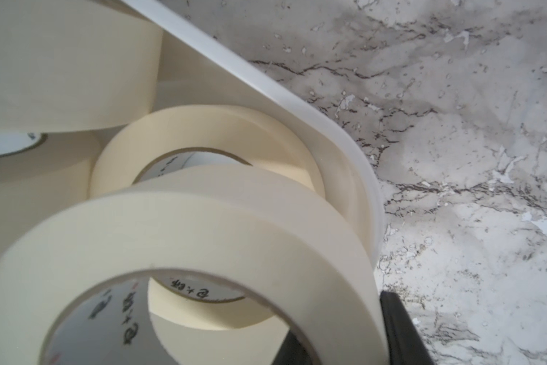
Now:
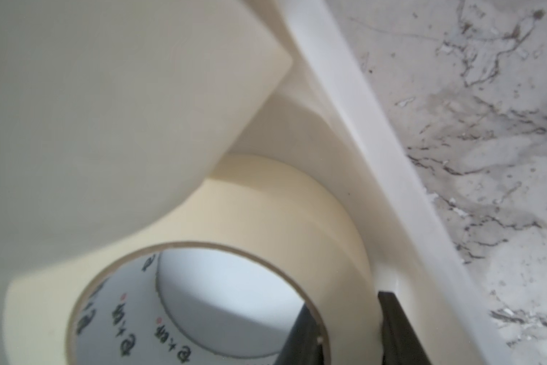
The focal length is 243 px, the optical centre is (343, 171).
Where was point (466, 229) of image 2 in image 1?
[381, 120]
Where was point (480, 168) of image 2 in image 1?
[382, 70]
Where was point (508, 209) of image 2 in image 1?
[409, 100]
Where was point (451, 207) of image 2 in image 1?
[366, 104]
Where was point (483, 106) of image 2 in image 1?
[375, 23]
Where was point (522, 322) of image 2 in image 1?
[438, 191]
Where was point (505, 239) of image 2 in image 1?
[412, 125]
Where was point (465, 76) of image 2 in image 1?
[358, 2]
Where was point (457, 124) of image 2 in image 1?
[359, 39]
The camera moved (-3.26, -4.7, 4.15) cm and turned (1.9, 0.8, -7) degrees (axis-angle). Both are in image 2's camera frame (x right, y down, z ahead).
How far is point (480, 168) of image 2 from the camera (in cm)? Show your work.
In image 1: (382, 70)
Lens distortion: small, but non-square pixels can throw off triangulation
Estimated depth ≈ 10.7 cm
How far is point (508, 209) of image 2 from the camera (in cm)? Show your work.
In image 1: (409, 100)
Lens distortion: small
With the camera's turn undone = (409, 100) rotated by (-1.9, -0.8, 7) degrees = (412, 117)
Disparity in x = 412 - 508 = -96 px
Pixels from centre = 412 - 343 = 69 px
Depth = (focal length · move right - pixels from centre · move ahead) / disparity = (243 · (-3.26) - 69 · 4.15) / (-96) = (-792.18 - 286.35) / (-96) = -1078.53 / (-96) = 11.2 cm
